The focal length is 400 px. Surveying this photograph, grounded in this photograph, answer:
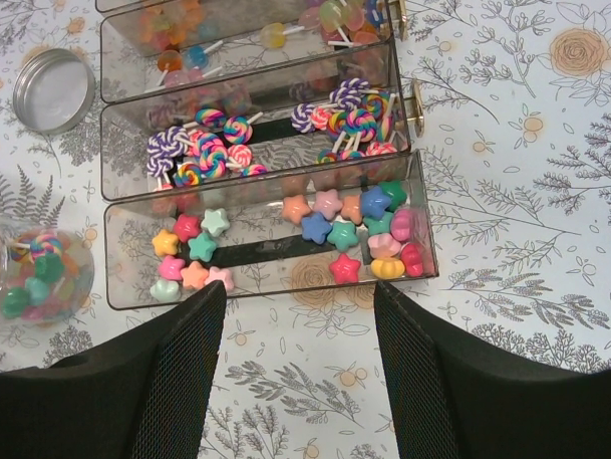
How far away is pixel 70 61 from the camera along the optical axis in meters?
0.397

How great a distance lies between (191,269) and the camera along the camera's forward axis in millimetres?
316

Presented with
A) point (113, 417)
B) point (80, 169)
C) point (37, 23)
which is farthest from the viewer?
point (37, 23)

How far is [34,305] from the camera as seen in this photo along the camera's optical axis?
1.000 feet

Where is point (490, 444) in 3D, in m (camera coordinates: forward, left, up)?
(0.060, -0.028, -0.033)

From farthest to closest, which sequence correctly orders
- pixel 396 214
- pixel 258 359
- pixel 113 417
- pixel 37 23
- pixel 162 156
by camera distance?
pixel 37 23
pixel 162 156
pixel 258 359
pixel 396 214
pixel 113 417

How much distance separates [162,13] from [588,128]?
0.349 meters

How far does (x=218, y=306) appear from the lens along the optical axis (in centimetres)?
13.3

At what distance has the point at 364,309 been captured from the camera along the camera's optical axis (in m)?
0.300

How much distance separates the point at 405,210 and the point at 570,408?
0.812 ft

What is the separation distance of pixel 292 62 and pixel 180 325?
23.8 cm

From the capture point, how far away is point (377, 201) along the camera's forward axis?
285mm

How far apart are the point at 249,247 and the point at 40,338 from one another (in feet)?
0.700

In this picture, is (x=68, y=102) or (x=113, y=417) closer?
(x=113, y=417)

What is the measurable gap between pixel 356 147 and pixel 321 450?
0.755 ft

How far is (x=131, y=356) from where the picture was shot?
0.252 feet

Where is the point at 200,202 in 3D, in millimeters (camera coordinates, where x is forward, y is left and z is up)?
(306, 82, 21)

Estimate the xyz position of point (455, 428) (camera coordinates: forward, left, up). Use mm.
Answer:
(68, -27, -35)

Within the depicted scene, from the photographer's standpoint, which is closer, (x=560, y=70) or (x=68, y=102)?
(x=560, y=70)

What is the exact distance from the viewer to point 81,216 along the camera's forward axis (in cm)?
36.3

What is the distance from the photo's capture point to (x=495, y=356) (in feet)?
0.257

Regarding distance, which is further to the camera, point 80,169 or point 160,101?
point 80,169

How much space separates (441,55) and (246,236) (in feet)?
0.713
